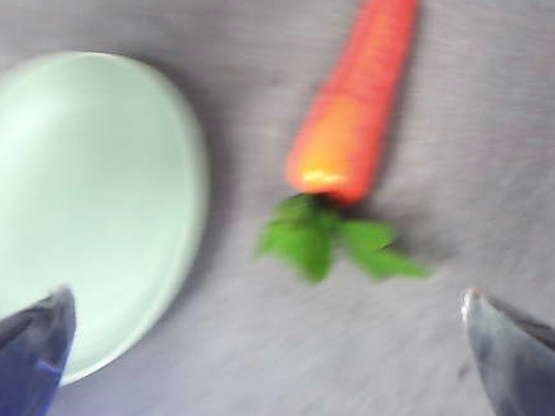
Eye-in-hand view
1. Tell me how far it is between point (214, 303) and point (180, 150). (in inches) Reply in plain English.
About 3.7 inches.
2. Could you tell me how far apart point (139, 405) and point (454, 400) really are in inches? Reply in plain English.
Approximately 6.7 inches.
3. Distance of point (461, 196) relative to point (83, 257) in inches? Reply in plain English.
It's about 8.8 inches.
4. Need the closer of point (139, 405) and point (454, 400) to the camera. Reply in plain English.
I'd say point (454, 400).
5. Estimate depth: point (161, 4). (in inches) Reply in plain English.
It's roughly 14.4 inches from the lens.
6. Determine whether point (461, 196) or point (180, 150) is closer to the camera. Reply in plain English.
Pretty sure it's point (461, 196).
7. Is the separation between point (214, 303) and the camera under 20 inches? (yes/no)
yes
